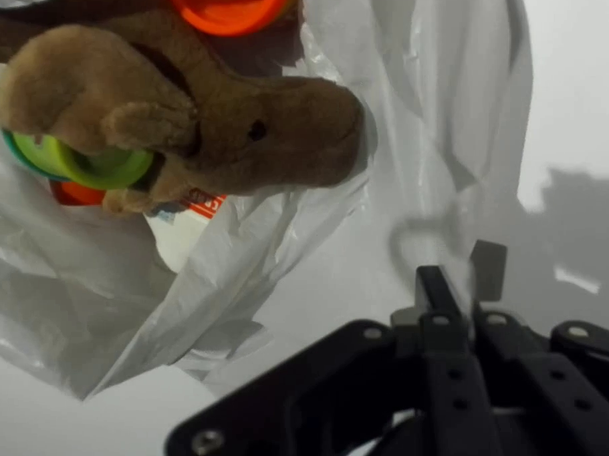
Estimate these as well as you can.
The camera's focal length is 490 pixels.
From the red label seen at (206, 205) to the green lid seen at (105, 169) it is 50 mm.
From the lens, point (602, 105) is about 190 mm away.
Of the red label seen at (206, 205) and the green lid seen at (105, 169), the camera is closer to the green lid.
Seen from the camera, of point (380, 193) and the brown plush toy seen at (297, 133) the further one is point (380, 193).
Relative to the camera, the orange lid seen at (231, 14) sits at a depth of 181 mm.
